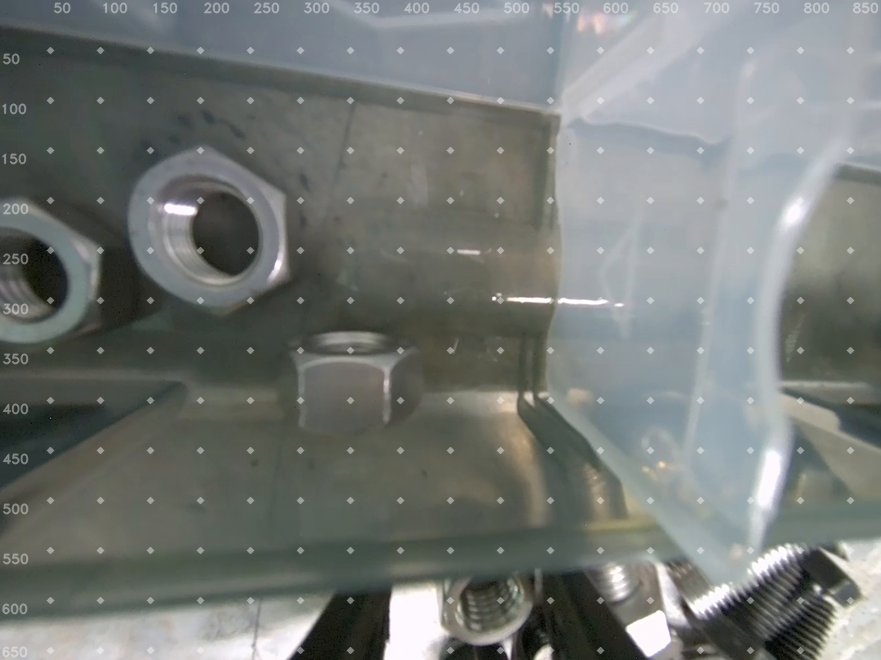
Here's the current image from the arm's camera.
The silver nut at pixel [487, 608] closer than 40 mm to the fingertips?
Yes.
